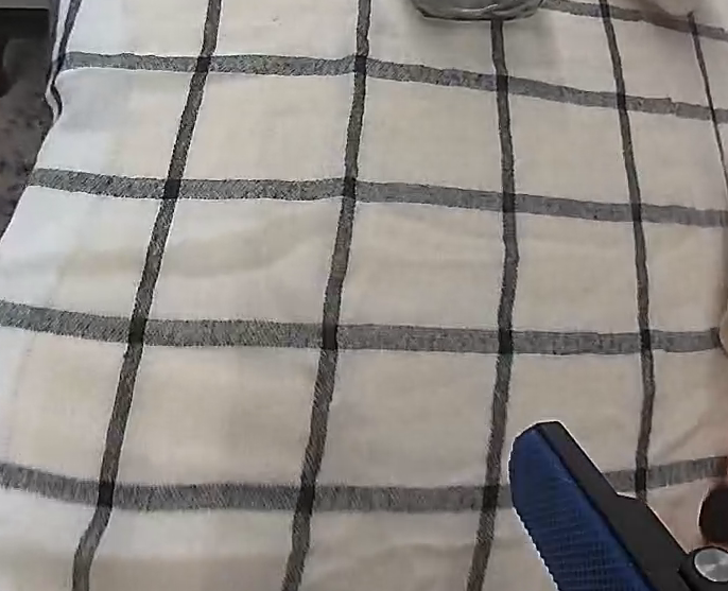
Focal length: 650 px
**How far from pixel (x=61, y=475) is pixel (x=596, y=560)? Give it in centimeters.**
15.9 cm

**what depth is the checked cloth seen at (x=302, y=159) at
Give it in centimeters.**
22.7 cm

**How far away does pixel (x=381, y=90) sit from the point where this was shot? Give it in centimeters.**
24.2 cm

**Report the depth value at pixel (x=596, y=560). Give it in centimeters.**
8.4 cm

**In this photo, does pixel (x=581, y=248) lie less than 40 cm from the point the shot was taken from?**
yes

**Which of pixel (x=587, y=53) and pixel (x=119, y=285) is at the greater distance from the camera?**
pixel (x=587, y=53)

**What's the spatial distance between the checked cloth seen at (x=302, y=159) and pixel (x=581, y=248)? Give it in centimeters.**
11.0 cm

